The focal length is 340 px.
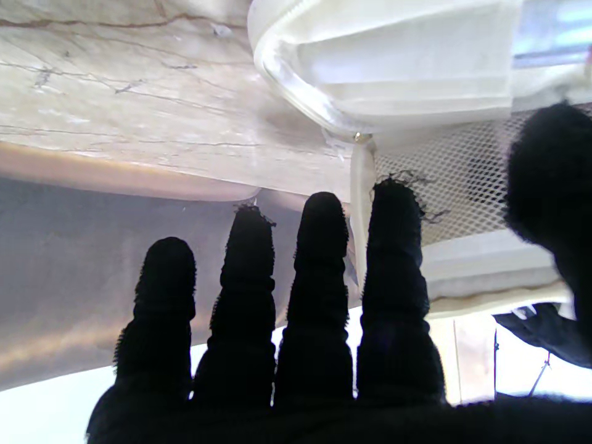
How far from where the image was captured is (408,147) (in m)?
0.219

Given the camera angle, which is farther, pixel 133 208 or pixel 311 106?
pixel 133 208

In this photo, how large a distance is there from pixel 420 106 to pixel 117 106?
188mm

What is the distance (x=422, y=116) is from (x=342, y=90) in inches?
2.14

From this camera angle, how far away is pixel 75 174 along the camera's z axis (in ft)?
1.127

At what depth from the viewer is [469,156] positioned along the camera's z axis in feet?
0.653

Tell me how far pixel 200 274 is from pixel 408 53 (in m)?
0.376

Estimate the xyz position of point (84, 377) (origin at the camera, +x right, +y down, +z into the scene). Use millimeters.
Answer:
(-211, 154, 326)

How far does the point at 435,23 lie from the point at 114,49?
0.137 meters

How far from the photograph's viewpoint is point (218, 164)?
37.7 cm

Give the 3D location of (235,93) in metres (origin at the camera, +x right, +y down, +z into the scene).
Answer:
(-0.036, -0.077, 0.199)

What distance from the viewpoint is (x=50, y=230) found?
0.323m

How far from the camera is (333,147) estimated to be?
299 millimetres

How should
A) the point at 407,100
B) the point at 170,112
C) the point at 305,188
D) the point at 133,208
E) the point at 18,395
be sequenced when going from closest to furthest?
the point at 407,100 < the point at 170,112 < the point at 18,395 < the point at 133,208 < the point at 305,188

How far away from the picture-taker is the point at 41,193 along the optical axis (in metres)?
0.322

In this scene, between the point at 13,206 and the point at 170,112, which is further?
the point at 13,206

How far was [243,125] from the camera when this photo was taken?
25.3 centimetres
